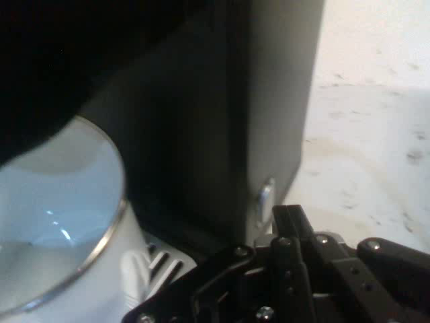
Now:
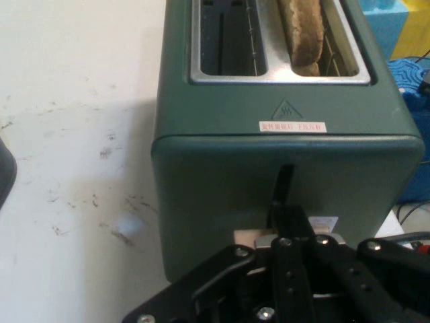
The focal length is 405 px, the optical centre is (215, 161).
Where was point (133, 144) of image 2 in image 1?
out of view
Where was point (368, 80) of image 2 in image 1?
out of view
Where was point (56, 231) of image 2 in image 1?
hidden
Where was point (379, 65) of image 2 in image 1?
out of view
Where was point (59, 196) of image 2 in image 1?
[357, 203]
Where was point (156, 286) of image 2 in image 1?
out of view
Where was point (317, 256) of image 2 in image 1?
on the gripper
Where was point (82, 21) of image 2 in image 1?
out of view
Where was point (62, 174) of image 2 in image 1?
[357, 173]
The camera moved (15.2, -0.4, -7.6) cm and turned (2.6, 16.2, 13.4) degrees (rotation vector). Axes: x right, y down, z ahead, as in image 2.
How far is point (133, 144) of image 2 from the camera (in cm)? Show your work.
Same point in image 1: out of view, so can't triangulate
Depth by eye ~ 38.9 cm
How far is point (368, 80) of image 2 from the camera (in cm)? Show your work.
Same point in image 1: out of view, so can't triangulate
Depth by eye ~ 20.8 cm
